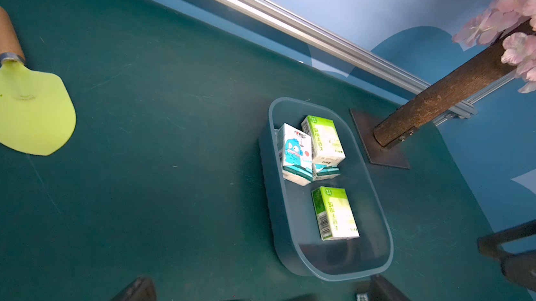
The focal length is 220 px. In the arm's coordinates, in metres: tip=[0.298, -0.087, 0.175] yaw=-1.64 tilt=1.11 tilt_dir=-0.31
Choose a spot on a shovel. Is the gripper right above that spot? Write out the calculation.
Shovel: at (22, 99)
Spot straight below the gripper: (195, 291)
Gap right in the image ≈ -0.202 m
Gap up in the image ≈ 0.156 m
Image right, in the arm's axes = (cos(yaw), sin(yaw)) = (cos(-1.64), sin(-1.64)) = (-0.069, -0.998)
Image up, in the arm's axes = (-sin(yaw), cos(yaw)) = (0.998, -0.069)
Move = gap right * image right + gap up * image up = -0.202 * (-0.069, -0.998) + 0.156 * (0.998, -0.069) = (0.170, 0.191) m
Goal = tip + move = (0.298, -0.087) + (0.170, 0.191) = (0.468, 0.104) m
Length of the move = sqrt(0.170^2 + 0.191^2) = 0.256 m
Lined up (within 0.02 m)? 0.256 >= 0.02, so no
